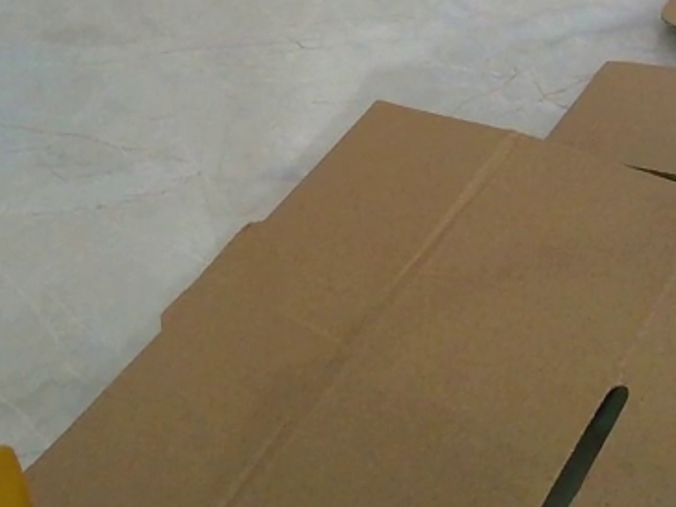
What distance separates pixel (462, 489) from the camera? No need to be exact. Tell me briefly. That's 14 cm.
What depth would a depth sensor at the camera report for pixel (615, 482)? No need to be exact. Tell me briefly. Its depth is about 14 cm.
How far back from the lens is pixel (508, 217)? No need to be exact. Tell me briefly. Depth: 18 cm.
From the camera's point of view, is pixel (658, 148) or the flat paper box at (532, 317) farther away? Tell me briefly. I think pixel (658, 148).
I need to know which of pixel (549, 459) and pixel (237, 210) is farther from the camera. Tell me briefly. Farther: pixel (237, 210)
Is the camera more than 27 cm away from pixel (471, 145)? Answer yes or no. No.
